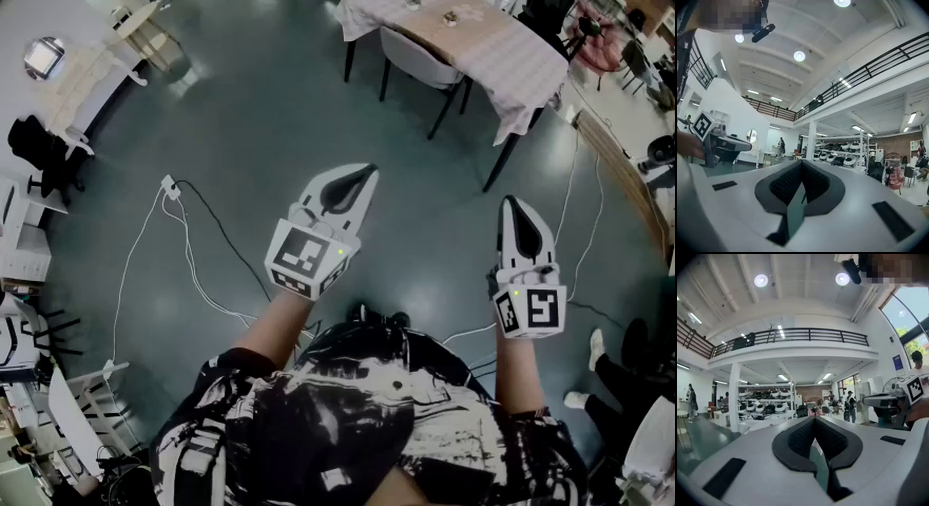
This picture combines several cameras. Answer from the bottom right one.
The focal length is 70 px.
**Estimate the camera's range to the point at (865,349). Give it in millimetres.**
2106 mm

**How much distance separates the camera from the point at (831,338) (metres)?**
2.583 m

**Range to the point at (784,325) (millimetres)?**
4977 mm

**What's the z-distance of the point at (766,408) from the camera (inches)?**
82.7 in

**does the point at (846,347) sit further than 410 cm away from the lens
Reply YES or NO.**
NO

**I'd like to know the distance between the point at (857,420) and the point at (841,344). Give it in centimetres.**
369.4 cm

